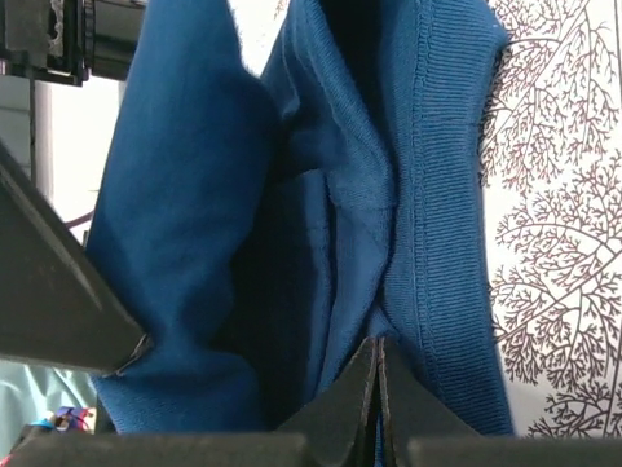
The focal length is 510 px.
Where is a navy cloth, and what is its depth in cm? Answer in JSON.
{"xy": [289, 216], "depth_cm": 17.4}
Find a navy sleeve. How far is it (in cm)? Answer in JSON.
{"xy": [192, 149], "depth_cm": 13.0}
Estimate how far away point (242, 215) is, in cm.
14.8
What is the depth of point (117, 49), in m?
0.378
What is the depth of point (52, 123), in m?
1.803
